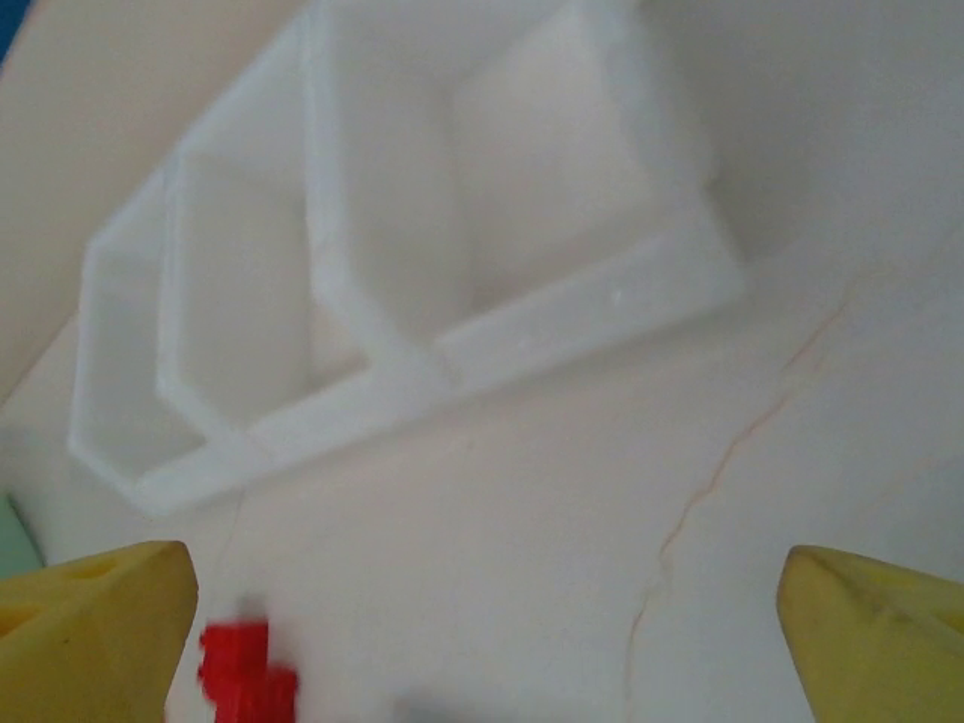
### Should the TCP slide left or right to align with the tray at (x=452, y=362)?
left

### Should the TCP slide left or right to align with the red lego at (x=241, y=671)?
left

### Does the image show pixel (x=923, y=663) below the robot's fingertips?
yes

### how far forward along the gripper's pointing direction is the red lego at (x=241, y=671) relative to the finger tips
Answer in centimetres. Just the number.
12.7

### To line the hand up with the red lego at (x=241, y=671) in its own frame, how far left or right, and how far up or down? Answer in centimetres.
12.4 to the left, 20.4 down

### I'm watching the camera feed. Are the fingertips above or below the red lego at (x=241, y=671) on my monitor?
above

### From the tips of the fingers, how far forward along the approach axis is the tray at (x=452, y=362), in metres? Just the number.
0.113

